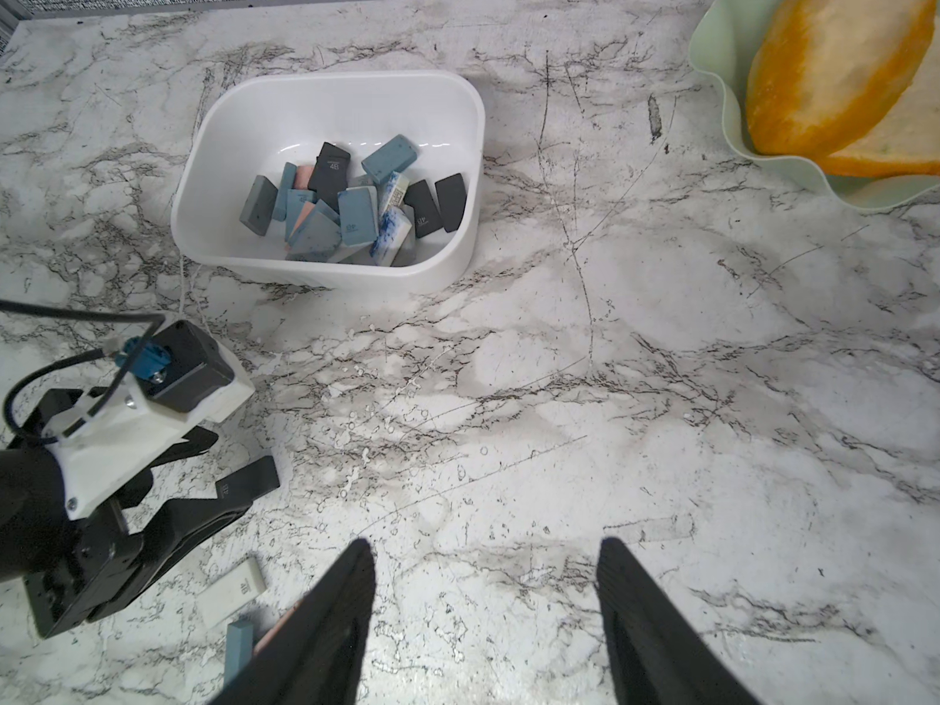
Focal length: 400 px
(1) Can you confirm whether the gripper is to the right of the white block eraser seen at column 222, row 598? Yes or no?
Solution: yes
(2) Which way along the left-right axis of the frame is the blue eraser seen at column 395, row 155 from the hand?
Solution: left
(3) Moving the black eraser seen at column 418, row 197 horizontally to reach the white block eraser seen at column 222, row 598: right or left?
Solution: left
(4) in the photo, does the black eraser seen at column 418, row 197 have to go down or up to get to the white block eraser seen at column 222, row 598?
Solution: down
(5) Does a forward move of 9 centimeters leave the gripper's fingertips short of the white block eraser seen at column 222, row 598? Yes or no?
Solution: yes
